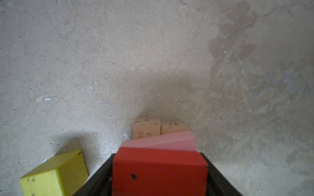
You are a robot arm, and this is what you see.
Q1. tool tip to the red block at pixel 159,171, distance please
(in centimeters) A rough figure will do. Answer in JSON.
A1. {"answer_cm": 3}

